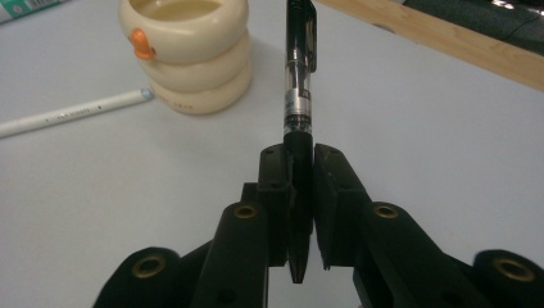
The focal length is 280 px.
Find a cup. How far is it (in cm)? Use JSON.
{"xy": [186, 48], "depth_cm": 20.5}
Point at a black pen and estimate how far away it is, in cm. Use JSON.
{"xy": [298, 84], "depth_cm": 11.9}
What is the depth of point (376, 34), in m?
0.35
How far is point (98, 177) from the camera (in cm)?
24.3
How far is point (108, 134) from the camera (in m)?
0.27
